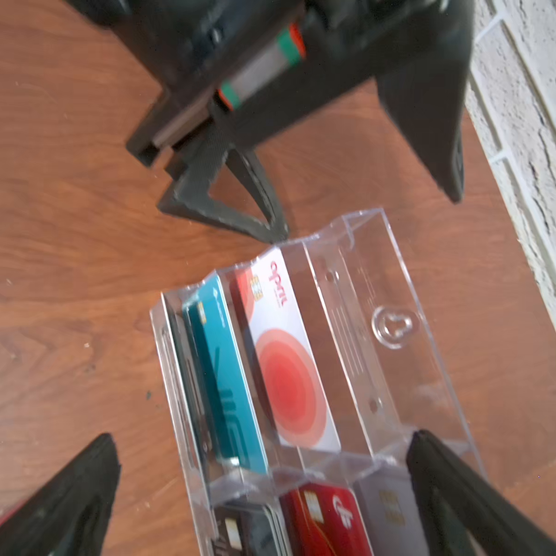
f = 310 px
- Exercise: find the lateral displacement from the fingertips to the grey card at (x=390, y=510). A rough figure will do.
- 5 centimeters to the right
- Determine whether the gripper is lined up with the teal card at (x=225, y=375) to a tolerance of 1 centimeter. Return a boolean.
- false
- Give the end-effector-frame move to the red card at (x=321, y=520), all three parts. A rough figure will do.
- 3 centimeters to the right; 7 centimeters down; 2 centimeters forward
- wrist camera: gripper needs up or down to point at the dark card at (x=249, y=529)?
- down
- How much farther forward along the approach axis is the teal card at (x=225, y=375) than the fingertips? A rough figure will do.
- 6 centimeters
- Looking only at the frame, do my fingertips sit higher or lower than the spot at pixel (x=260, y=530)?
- higher
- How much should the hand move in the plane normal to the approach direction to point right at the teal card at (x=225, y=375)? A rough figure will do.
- 2 centimeters to the left; 3 centimeters down
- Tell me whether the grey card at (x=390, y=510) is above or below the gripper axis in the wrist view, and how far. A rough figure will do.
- 6 centimeters down
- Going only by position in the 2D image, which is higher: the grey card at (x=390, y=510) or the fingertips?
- the fingertips
